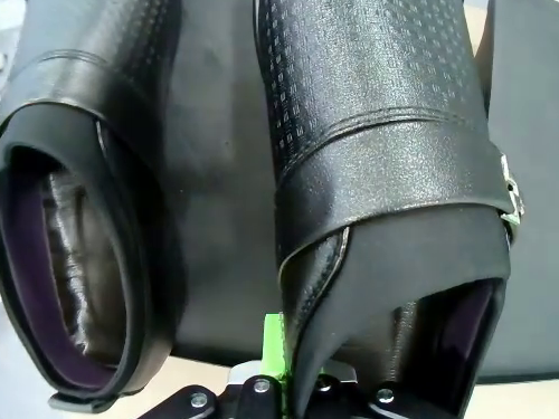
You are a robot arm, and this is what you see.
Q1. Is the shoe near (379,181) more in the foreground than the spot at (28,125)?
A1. Yep

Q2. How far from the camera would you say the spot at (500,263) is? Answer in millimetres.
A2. 87 mm from the camera.

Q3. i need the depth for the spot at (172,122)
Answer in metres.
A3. Roughly 0.209 m.

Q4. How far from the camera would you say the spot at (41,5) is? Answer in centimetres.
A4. Somewhere near 14.1 cm.

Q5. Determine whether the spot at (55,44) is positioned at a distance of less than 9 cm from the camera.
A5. Nope

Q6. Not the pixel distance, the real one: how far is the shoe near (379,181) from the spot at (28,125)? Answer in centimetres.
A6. It comes to 10.6 cm.

